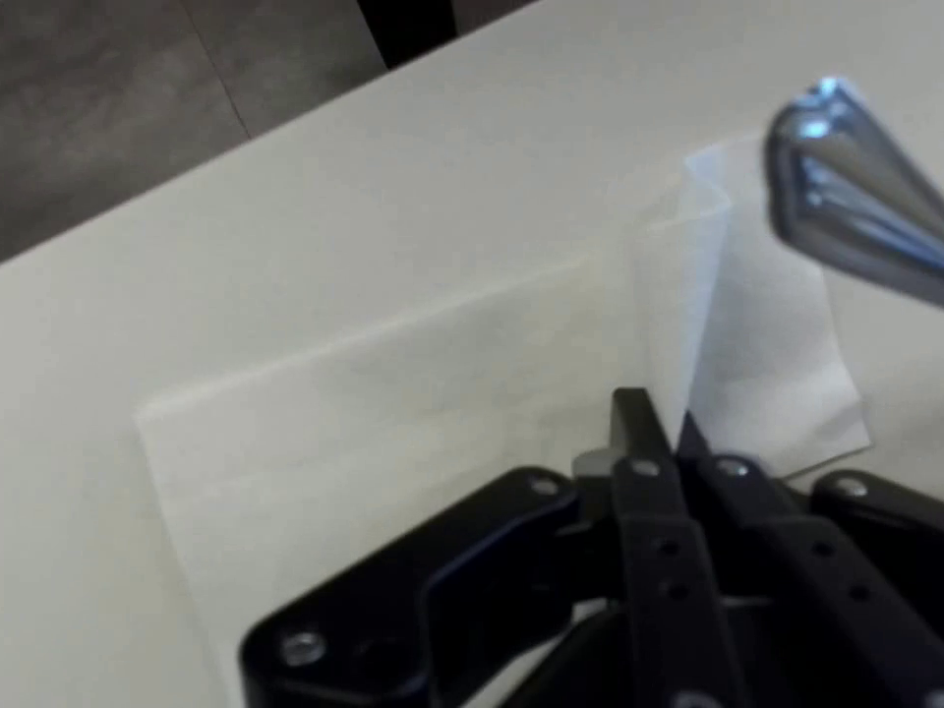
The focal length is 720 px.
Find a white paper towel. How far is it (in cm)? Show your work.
Location: (313, 450)
Endpoints: (173, 541), (822, 282)
Span in pixels = sqrt((822 - 173)^2 + (541 - 282)^2) = 699 px
Actual span: about 17.2 cm
Distance = focal length * actual span / span in pixels = 720 * 17.2 / 699 = 17.7 cm
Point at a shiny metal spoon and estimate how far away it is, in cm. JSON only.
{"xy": [863, 214], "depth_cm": 10.3}
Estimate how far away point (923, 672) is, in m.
0.073
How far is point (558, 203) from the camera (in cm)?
17.7
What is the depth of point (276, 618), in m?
0.091
